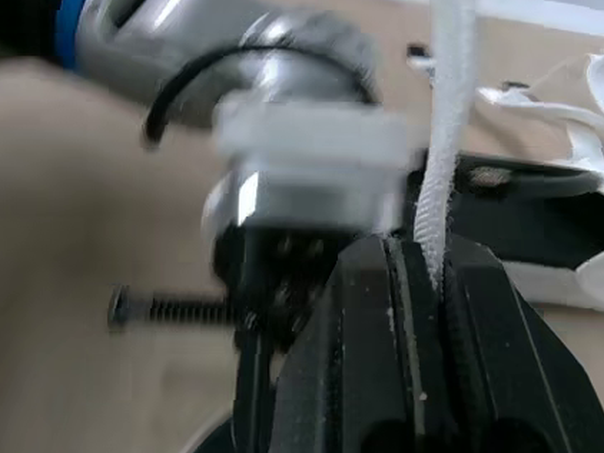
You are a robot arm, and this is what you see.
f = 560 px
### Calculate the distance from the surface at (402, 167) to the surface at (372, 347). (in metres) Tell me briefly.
The Euclidean distance from the surface at (402, 167) to the surface at (372, 347) measures 0.095 metres.

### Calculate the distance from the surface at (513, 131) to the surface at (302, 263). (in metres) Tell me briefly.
The Euclidean distance from the surface at (513, 131) to the surface at (302, 263) measures 0.280 metres.

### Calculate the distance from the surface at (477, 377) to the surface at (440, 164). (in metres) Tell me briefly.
The Euclidean distance from the surface at (477, 377) to the surface at (440, 164) measures 0.032 metres.

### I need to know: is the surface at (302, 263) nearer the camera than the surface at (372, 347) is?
no

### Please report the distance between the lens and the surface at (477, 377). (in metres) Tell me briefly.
The z-distance from the camera to the surface at (477, 377) is 0.060 metres.

